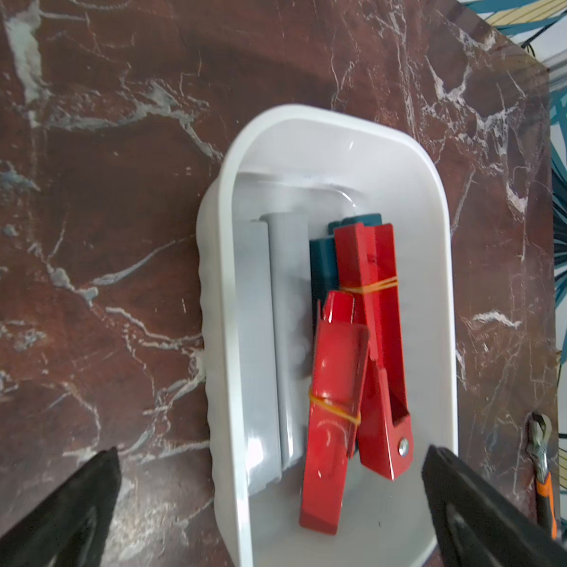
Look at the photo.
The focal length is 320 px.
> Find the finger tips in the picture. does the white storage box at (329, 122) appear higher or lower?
higher
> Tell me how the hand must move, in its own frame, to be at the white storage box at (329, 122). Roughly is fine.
29 millimeters right / 83 millimeters up / 110 millimeters forward
